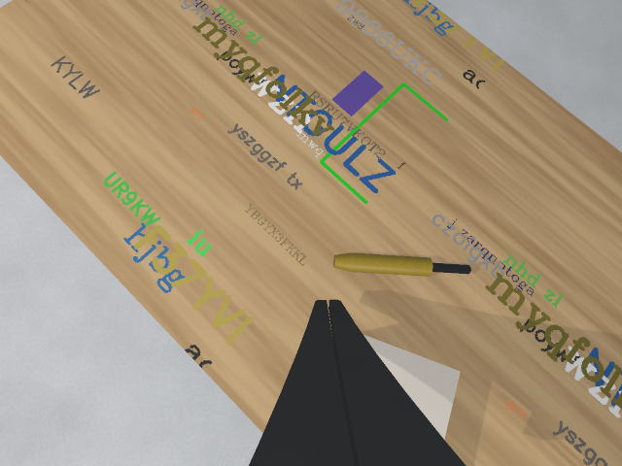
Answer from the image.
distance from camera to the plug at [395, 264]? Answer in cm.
Around 15.1 centimeters.

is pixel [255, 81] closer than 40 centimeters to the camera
Yep.

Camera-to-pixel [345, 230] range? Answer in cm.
Around 16.1 centimeters.

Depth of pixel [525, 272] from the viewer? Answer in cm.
Around 16.3 centimeters.

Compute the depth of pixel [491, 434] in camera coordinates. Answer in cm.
Around 14.4 centimeters.

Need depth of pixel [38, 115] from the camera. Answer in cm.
Around 16.5 centimeters.

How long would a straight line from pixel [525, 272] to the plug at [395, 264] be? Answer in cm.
Around 6.3 centimeters.

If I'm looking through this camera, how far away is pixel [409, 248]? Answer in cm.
Around 16.2 centimeters.

